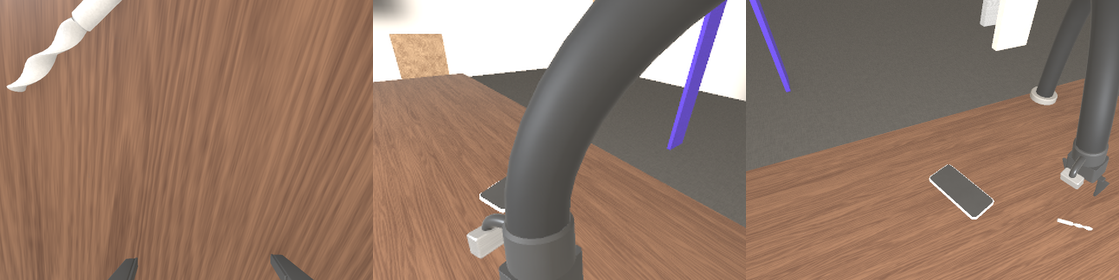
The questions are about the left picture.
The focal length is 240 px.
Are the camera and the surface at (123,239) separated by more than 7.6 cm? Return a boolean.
True
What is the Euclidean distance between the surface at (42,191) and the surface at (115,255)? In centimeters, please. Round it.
About 5 cm.
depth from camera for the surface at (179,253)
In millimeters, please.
About 125 mm.
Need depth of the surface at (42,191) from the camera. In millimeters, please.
About 121 mm.
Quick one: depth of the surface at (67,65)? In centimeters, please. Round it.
About 10 cm.
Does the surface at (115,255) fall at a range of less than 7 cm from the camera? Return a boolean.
False
